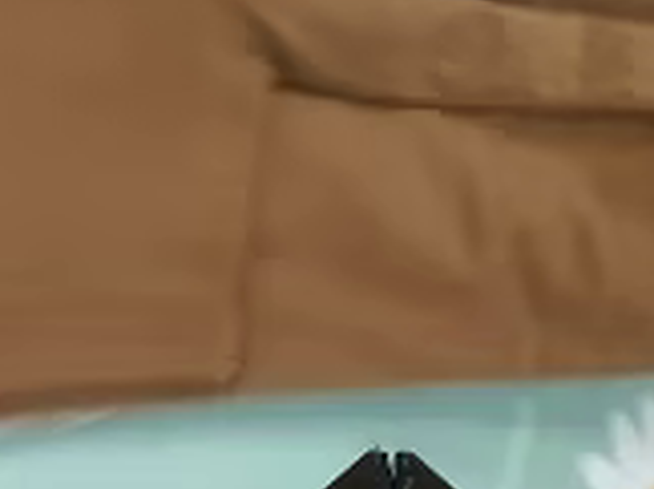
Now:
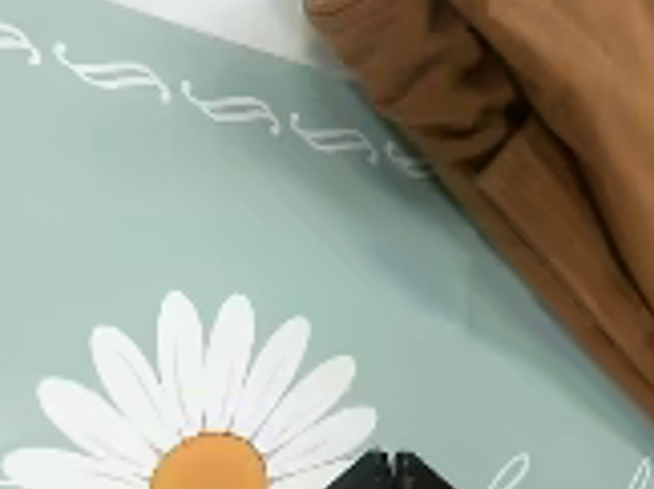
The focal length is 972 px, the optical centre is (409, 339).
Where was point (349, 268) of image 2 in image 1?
out of view
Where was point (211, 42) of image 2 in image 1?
out of view
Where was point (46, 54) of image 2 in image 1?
out of view
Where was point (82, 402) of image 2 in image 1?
out of view
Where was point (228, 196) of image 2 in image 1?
out of view
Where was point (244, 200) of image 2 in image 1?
out of view
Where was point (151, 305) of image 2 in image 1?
out of view
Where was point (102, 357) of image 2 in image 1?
out of view
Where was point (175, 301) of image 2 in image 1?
out of view
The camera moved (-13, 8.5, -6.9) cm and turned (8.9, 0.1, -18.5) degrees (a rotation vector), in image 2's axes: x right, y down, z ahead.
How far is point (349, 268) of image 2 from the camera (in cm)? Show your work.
In image 1: out of view, so can't triangulate
Depth ≈ 30.9 cm
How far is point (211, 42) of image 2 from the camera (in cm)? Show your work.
In image 1: out of view, so can't triangulate
Depth ≈ 27.9 cm
